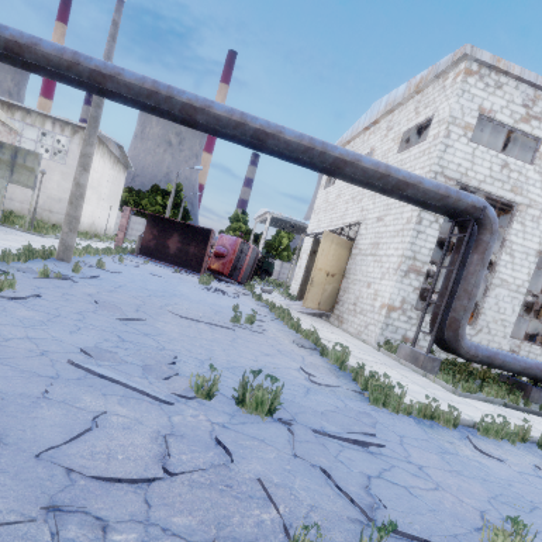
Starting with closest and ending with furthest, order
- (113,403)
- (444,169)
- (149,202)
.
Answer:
1. (113,403)
2. (444,169)
3. (149,202)

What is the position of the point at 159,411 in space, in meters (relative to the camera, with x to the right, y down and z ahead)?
(-1.14, 1.46, 4.47)

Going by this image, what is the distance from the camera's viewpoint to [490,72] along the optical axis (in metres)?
17.8

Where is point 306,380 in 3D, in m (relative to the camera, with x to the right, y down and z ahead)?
(0.63, 1.99, 7.83)

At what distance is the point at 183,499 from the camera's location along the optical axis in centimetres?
293

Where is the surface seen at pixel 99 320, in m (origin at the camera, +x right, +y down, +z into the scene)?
(-3.06, 0.92, 8.02)

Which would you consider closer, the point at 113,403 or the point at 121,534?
the point at 121,534

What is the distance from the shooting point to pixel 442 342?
14.3m

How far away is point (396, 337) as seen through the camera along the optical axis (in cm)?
1769

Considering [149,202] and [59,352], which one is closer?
[59,352]

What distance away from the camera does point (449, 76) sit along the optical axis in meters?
18.7

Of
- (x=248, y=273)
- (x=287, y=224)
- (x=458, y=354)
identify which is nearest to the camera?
(x=458, y=354)

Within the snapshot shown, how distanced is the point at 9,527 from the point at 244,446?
6.92ft

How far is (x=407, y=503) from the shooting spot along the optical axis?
3844 millimetres

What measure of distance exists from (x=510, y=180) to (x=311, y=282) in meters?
9.27

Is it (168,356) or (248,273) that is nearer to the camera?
(168,356)

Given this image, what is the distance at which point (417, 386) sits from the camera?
1065 cm

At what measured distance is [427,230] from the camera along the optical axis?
58.0 ft

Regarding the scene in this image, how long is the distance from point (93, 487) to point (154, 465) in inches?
21.4

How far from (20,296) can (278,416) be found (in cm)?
526

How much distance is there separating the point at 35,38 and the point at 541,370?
16.4 m

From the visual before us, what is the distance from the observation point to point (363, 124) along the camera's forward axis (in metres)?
27.7

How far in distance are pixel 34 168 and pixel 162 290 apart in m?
11.8
